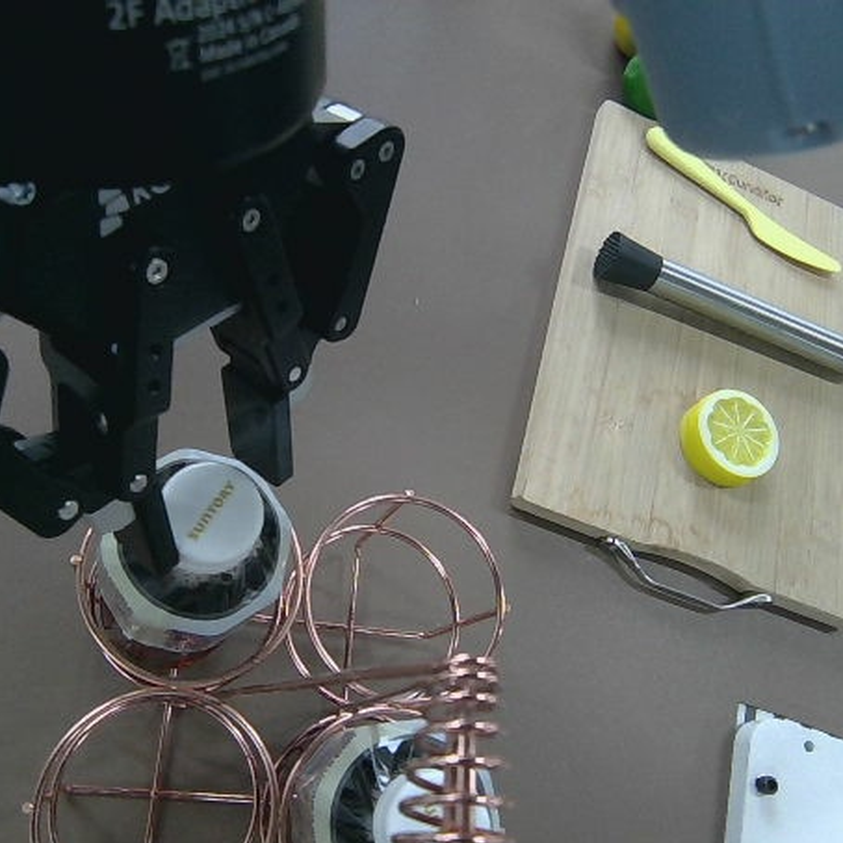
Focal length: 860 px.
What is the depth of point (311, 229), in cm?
24.2
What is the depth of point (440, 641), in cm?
48.0
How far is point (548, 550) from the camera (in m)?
0.517
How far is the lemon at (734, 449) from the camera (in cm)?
52.5
